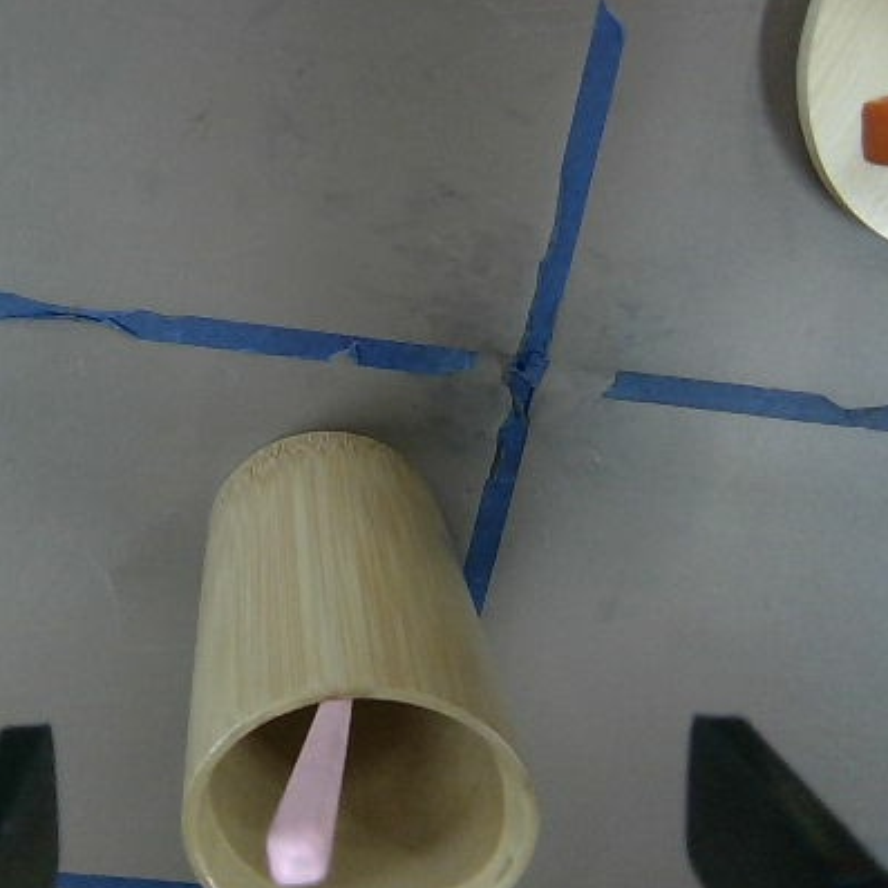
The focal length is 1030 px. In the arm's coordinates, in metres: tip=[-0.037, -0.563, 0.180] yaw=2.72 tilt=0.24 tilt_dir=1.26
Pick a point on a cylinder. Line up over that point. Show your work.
Cylinder: pixel (332, 591)
Where the gripper would land: (310, 372)
Offset right in the image ≈ 0.001 m
Offset up in the image ≈ -0.026 m
Image right, in the arm's axes = (cos(yaw), sin(yaw)) = (cos(2.72), sin(2.72)) = (-0.912, 0.409)
Image up, in the arm's axes = (-sin(yaw), cos(yaw)) = (-0.409, -0.912)
Move = offset right × image right + offset up × image up = 0.001 × (-0.912, 0.409) + (-0.026) × (-0.409, -0.912) = (0.010, 0.024) m
Goal = tip + move = (-0.037, -0.563) + (0.010, 0.024) = (-0.027, -0.539) m
Distance to move = √(0.010² + 0.024²) = 0.026 m
Lined up before moving (within 0.02 m)? 0.026 ≥ 0.02, so no
